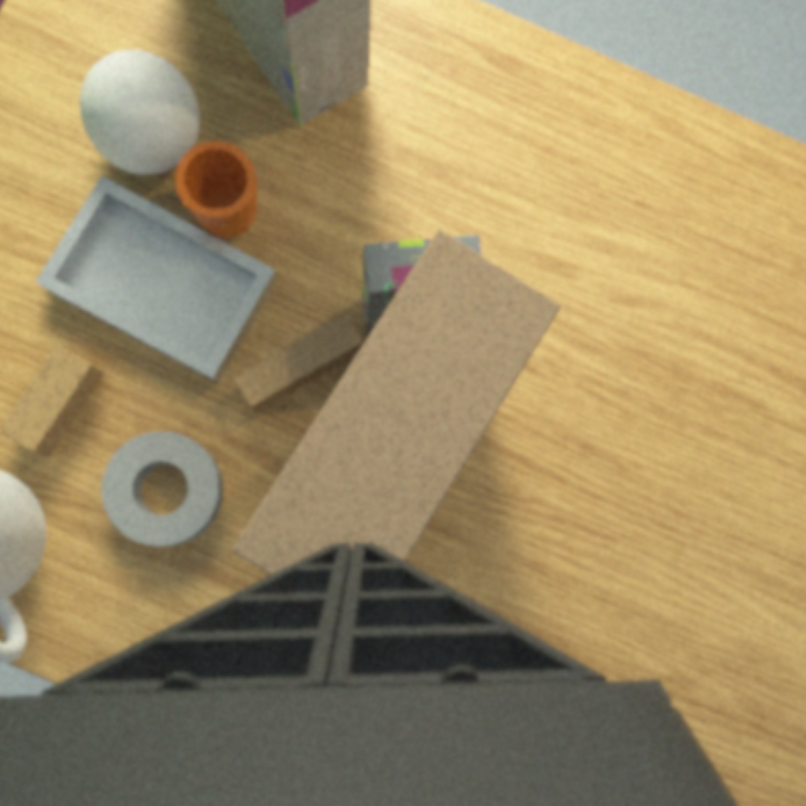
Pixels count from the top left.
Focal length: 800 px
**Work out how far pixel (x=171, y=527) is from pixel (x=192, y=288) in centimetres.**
14.7 cm

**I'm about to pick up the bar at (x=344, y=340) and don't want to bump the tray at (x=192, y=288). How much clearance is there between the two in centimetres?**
1.3 cm

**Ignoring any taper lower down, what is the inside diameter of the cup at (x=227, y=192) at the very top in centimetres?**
3.6 cm

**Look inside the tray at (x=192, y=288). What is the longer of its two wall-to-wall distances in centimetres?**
10.3 cm

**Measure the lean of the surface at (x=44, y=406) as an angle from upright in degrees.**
90 degrees

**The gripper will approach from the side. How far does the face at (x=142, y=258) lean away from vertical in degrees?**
90 degrees

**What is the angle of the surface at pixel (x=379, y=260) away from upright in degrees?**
90 degrees

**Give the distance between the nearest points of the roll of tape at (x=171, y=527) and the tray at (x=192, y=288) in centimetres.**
3.8 cm

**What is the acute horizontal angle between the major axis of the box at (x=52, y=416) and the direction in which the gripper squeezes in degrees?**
58 degrees

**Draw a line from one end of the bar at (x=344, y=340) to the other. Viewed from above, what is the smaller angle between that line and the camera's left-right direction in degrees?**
31 degrees

